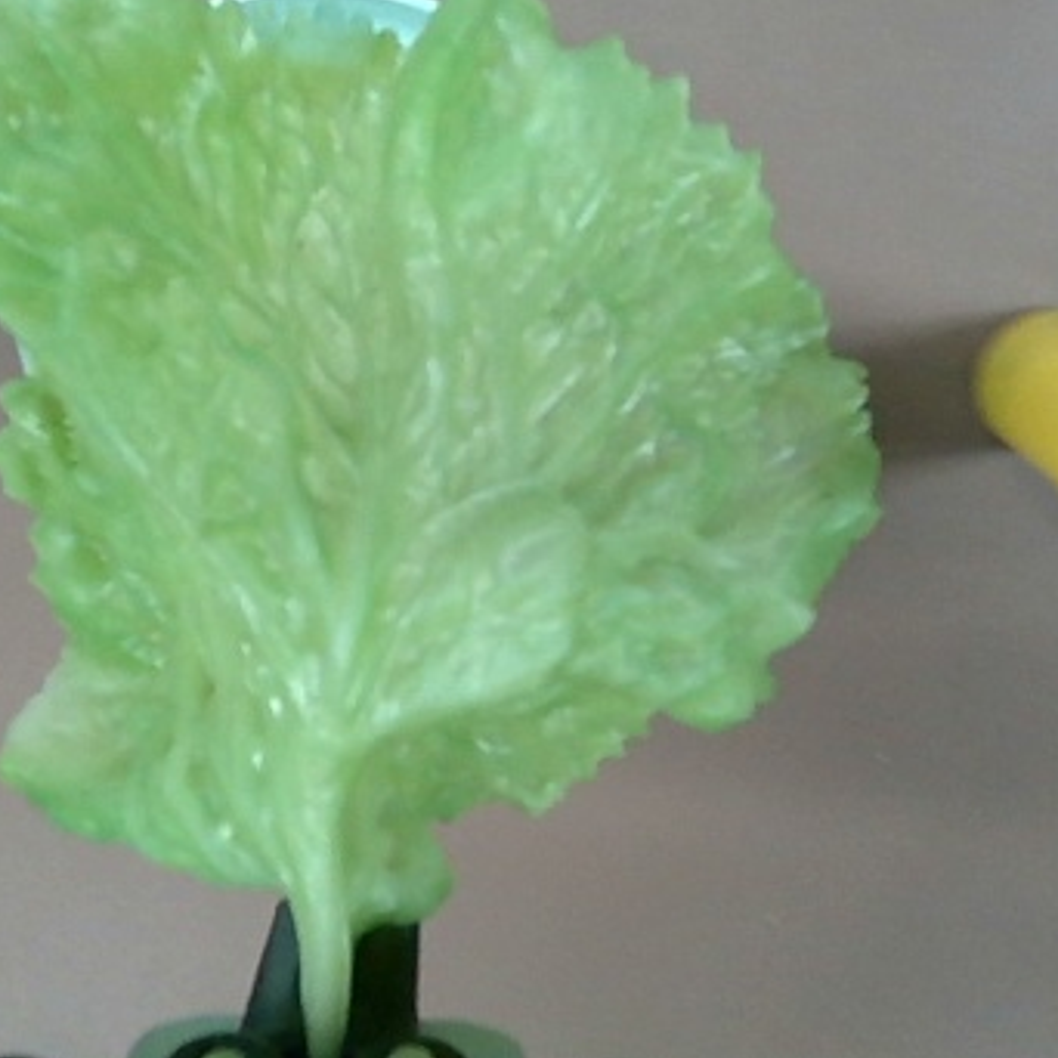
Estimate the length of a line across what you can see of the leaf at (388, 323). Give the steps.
True span ≈ 9.8 cm
Edge pixels: (45, 595), (685, 89)
Span in the image = √((685 − 45)² + (595 − 89)²) = 816 px
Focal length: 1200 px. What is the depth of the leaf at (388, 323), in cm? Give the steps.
Depth = focal length × true span / span in the image = 1200 × 9.8 / 816 = 14.4 cm
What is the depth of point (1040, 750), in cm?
44.5
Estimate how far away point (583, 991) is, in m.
0.498
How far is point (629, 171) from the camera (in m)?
0.134
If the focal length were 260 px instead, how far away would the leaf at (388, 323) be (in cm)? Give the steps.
Depth = focal length × true span / span in the image = 260 × 9.8 / 816 = 3.1 cm
